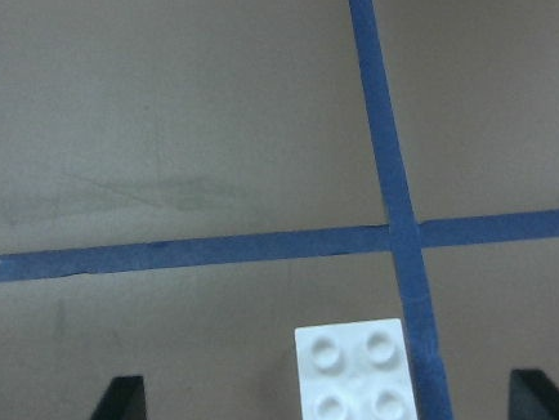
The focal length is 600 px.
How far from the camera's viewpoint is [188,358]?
19.9cm

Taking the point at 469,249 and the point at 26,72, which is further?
the point at 26,72

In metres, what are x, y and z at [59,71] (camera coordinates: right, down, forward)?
(-0.092, -0.058, 0.247)

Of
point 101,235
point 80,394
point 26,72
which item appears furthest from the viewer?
point 26,72

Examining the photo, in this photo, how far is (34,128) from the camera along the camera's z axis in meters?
0.236

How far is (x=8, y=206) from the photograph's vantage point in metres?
0.223

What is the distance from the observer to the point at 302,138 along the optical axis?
0.230m

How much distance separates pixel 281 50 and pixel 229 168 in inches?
2.28

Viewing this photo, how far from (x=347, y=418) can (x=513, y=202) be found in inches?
3.93

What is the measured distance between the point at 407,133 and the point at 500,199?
0.042 metres

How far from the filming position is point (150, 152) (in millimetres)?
230

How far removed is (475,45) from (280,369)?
0.498ft

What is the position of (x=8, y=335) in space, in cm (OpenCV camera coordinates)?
(-9.1, 4.2, 20.4)

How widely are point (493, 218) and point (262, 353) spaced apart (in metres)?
0.094

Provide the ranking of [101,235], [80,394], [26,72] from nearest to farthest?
[80,394]
[101,235]
[26,72]

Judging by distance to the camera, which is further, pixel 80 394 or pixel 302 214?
pixel 302 214

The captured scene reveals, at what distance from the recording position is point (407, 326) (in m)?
0.200

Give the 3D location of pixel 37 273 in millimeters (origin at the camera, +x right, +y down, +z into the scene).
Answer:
(-85, 22, 212)

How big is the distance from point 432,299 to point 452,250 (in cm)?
1.9

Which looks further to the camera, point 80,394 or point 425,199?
point 425,199

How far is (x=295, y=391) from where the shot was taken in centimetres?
19.4

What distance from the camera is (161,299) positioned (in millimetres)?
207

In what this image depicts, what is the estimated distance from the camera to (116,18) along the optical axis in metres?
0.257
